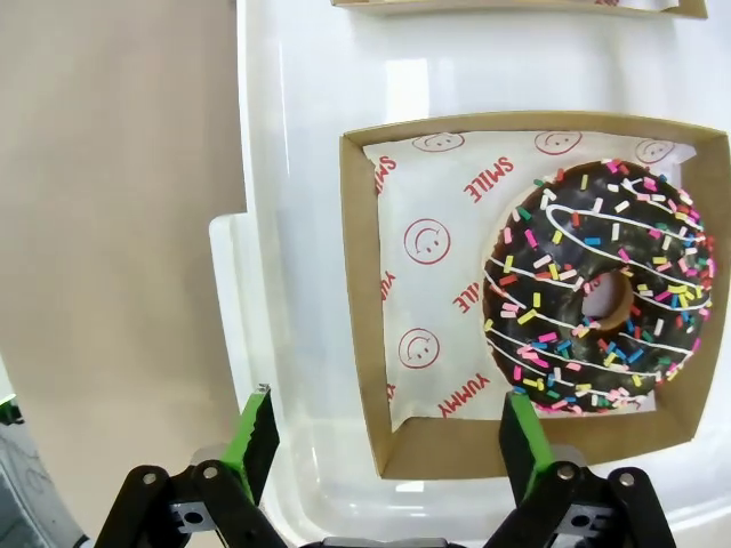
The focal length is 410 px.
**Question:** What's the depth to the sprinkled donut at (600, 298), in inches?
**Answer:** 5.3 inches.

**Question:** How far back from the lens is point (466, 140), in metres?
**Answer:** 0.145 metres.

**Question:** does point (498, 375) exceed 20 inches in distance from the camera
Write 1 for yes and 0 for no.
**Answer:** 0

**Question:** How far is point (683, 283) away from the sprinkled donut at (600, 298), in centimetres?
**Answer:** 3.3 centimetres.

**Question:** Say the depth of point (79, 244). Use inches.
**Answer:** 7.4 inches.

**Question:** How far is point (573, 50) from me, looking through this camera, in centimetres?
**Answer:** 13.1 centimetres.

